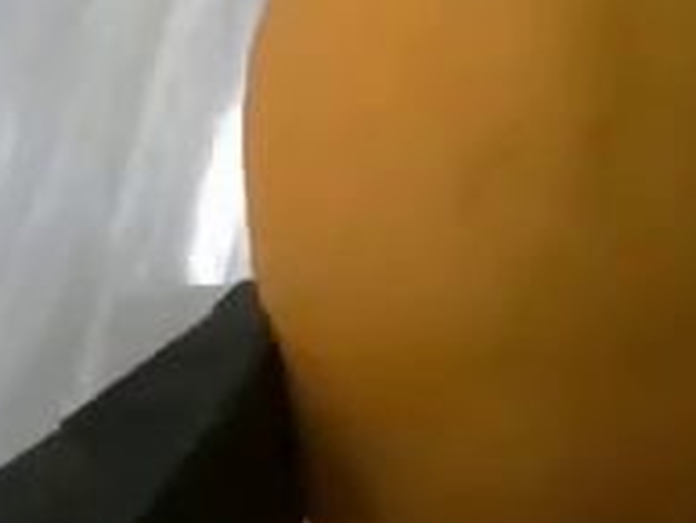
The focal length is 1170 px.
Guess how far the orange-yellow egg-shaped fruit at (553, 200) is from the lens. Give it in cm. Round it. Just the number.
8
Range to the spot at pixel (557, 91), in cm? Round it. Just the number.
8
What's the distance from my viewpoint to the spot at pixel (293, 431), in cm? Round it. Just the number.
9
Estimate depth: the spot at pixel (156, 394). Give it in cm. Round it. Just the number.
8
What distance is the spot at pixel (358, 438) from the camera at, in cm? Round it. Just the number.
9
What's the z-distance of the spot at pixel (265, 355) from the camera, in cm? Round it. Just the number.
9
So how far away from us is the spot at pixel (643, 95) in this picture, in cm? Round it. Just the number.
8
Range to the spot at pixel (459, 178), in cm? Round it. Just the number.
8
